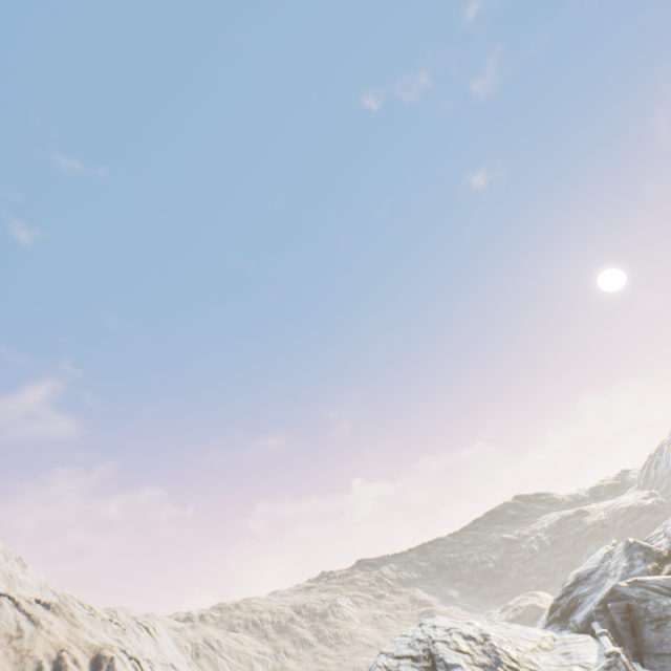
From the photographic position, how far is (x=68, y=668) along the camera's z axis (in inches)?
1223

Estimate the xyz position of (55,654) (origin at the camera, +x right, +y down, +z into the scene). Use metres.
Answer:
(-27.40, 31.19, 32.78)

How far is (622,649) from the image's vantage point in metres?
21.8

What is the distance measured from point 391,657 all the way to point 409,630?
4.60 meters

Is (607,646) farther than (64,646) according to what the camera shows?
No

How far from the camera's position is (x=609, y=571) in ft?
96.3

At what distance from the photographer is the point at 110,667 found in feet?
105

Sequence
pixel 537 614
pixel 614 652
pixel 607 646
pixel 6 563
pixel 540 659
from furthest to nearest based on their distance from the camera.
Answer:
1. pixel 537 614
2. pixel 6 563
3. pixel 540 659
4. pixel 607 646
5. pixel 614 652

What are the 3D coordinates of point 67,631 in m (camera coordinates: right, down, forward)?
(-29.64, 32.77, 37.12)

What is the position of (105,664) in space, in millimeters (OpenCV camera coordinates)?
(-22250, 31779, 32438)

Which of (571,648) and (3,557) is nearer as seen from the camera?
(571,648)

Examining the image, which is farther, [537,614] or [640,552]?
[537,614]

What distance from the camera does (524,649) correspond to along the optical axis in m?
25.1

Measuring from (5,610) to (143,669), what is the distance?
676 inches

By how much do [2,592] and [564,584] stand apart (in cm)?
6464

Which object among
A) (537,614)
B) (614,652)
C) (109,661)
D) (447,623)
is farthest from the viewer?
(537,614)

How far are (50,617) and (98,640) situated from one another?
6.93m

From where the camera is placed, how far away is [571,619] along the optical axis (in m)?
29.3

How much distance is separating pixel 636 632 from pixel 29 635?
54754mm

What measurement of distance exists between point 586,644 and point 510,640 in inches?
193

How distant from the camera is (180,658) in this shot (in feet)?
200

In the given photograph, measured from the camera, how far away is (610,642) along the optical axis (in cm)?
2070

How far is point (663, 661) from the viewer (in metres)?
21.2
